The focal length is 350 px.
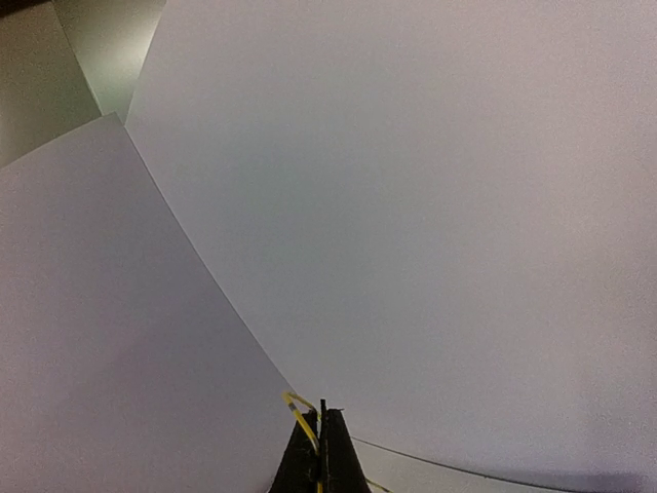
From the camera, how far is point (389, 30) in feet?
0.81

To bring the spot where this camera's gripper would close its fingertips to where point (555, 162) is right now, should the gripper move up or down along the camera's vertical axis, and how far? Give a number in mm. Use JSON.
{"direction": "up", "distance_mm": 114}

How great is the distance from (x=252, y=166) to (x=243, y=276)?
0.27 m

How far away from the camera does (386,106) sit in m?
0.29

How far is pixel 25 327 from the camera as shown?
0.52 m

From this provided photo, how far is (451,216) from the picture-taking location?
30.5 centimetres

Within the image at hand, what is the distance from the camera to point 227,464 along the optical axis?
70.4cm

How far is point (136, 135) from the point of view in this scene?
0.71 metres

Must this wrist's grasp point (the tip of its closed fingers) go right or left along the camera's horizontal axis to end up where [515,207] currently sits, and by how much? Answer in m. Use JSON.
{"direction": "right", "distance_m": 0.158}

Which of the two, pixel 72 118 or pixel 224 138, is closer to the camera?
pixel 224 138

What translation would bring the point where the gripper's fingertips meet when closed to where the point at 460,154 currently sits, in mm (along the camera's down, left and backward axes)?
(-128, -114, -174)

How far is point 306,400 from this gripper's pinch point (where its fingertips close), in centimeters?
80.9

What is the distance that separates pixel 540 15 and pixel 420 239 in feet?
0.76

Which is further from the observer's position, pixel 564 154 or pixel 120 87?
pixel 120 87

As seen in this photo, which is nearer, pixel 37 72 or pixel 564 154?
pixel 564 154

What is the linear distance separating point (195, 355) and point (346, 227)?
0.52 m

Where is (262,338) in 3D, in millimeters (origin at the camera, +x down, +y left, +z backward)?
(210, 136, -787)

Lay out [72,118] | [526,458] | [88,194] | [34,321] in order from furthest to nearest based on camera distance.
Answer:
[72,118], [88,194], [34,321], [526,458]

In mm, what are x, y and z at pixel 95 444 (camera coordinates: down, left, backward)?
(407, 466, -548)

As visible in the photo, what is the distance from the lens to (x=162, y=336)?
0.69m

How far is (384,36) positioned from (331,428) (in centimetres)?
28.2

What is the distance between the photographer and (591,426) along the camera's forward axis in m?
0.29

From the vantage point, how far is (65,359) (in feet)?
1.82

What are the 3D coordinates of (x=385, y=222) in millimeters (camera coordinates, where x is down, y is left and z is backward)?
(-26, -67, -363)

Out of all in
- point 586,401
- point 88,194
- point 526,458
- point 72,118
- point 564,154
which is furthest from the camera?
point 72,118

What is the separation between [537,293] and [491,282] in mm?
47

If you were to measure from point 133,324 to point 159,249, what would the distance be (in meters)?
0.17
